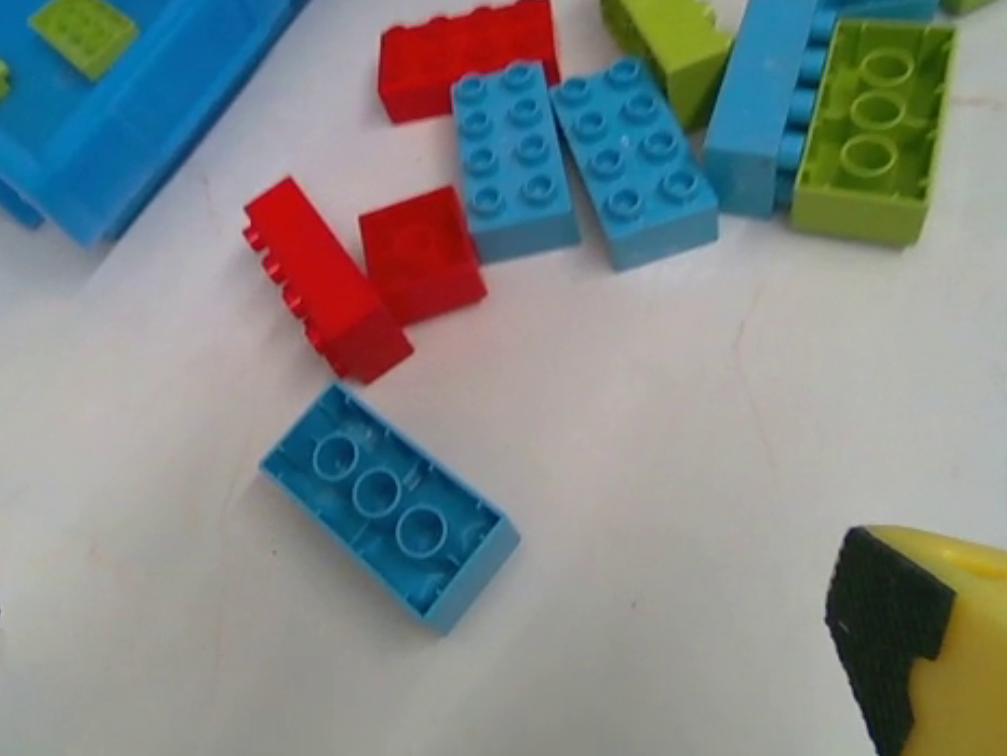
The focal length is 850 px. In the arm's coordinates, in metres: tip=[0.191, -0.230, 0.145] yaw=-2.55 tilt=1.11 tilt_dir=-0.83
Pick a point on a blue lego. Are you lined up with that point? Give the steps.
Blue lego: pixel (390, 506)
Where the gripper would land if it went straight down: (577, 732)
Gap right in the image ≈ -0.037 m
Gap up in the image ≈ 0.050 m
Image right, in the arm's axes = (cos(yaw), sin(yaw)) = (cos(-2.55), sin(-2.55)) = (-0.830, -0.558)
Image up, in the arm's axes = (-sin(yaw), cos(yaw)) = (0.558, -0.830)
Move = gap right * image right + gap up * image up = -0.037 * (-0.830, -0.558) + 0.050 * (0.558, -0.830) = (0.059, -0.021) m
New position = tip + move = (0.191, -0.230) + (0.059, -0.021) = (0.250, -0.251) m
Distance to move = sqrt(0.059^2 + (-0.021)^2) = 0.063 m
Lined up (within 0.02 m)? 0.063 >= 0.02, so no
